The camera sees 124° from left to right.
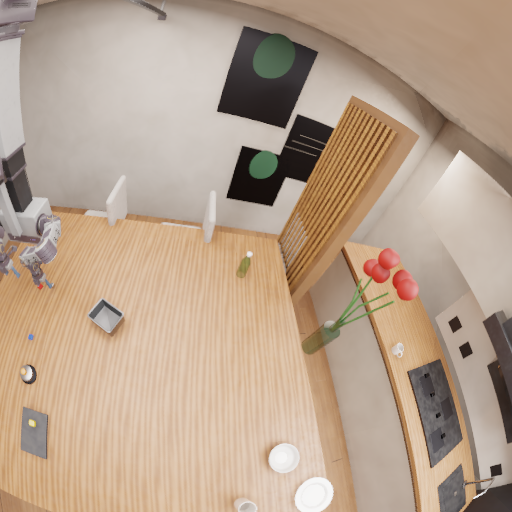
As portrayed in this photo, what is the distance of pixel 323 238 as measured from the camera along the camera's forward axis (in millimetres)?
1583

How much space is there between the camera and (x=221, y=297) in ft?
4.75

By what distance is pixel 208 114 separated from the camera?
2.07m

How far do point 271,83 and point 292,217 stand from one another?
1.35 meters

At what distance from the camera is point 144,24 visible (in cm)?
121.5

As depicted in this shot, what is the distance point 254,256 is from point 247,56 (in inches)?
72.48

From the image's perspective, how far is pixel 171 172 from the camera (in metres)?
2.51

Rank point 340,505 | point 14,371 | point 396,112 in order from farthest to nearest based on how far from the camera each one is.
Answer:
1. point 396,112
2. point 340,505
3. point 14,371

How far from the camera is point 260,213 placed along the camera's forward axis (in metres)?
3.17

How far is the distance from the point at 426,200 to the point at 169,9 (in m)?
3.07

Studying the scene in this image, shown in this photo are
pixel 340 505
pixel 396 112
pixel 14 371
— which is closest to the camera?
pixel 14 371

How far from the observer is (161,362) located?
3.492 feet

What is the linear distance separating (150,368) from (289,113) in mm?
2483

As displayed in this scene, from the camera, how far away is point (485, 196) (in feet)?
4.24

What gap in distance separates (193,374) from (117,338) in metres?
0.45

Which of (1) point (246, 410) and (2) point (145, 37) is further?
(2) point (145, 37)

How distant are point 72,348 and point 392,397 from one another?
2.22 metres

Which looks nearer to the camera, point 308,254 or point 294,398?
point 294,398

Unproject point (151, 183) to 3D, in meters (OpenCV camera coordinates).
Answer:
(-1.260, -0.874, 2.576)

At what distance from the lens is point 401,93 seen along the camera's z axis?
6.305ft

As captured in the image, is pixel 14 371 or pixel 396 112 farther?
pixel 396 112

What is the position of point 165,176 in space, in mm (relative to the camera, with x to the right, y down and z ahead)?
(-1064, -935, 2540)

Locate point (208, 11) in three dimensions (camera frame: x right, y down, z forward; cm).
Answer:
(-41.5, -213.9, 124.4)
